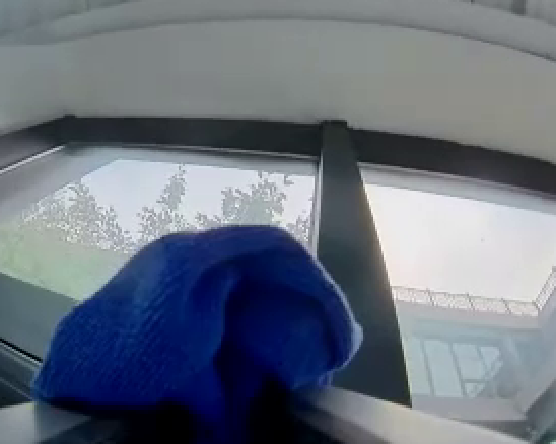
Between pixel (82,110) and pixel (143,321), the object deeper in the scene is pixel (82,110).
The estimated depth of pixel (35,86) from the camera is 0.773m.
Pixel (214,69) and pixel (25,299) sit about 0.852m from each other.
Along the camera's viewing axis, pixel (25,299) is 0.170m out.
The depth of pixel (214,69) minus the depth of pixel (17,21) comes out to -0.140m.
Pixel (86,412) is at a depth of 0.062m.
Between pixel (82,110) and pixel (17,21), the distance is 0.781m.
